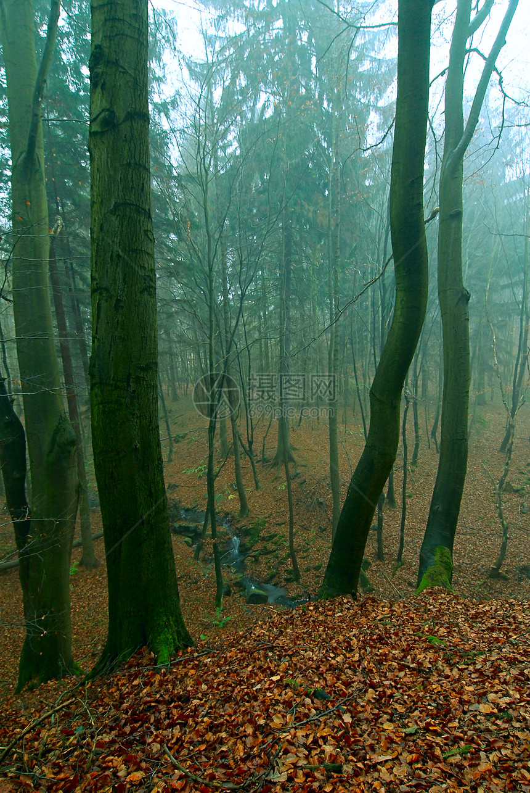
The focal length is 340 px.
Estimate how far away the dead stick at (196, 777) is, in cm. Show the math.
Edges: (163, 747), (241, 787)
Actual span ≈ 39.1 cm
Span in the image = √((241 − 163)² + (787 − 747)²) = 88 px
Distance from the camera = focal length × actual span ÷ span in the image = 340 × 39.1 ÷ 88 = 151.1 cm
